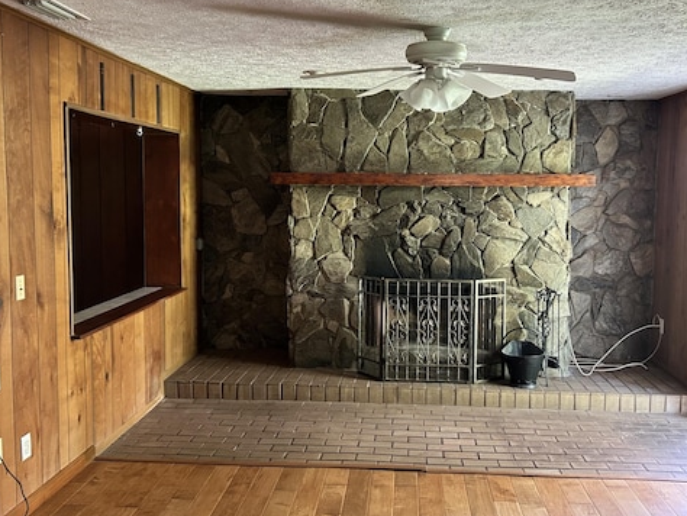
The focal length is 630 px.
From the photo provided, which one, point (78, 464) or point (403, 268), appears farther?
point (403, 268)

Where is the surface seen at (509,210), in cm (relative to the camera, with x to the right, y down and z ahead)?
(132, -37, 491)

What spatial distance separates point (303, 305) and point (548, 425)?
206 centimetres

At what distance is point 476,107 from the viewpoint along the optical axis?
15.9ft

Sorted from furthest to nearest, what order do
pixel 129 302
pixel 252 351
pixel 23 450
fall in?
pixel 252 351 > pixel 129 302 > pixel 23 450

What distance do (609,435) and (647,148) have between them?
8.17 ft

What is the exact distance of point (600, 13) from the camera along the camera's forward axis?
2.58 m

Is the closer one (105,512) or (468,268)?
(105,512)

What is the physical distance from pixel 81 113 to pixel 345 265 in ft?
7.22

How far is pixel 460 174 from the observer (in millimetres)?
4755

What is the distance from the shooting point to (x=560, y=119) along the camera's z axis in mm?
4798

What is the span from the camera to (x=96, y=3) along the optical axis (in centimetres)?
260

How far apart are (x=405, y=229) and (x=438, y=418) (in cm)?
148

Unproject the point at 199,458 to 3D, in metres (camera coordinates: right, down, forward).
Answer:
(-0.83, 1.16, 3.73)

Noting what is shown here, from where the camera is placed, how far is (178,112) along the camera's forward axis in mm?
4946

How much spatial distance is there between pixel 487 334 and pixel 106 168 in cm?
309

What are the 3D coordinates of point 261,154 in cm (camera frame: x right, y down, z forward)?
(-70, -90, 545)

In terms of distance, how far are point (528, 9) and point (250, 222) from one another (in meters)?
3.45

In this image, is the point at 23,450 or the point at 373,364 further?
the point at 373,364

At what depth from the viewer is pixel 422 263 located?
4.98 meters

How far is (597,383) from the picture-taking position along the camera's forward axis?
15.5 ft

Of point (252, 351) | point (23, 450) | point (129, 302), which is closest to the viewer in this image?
point (23, 450)

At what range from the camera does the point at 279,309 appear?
221 inches
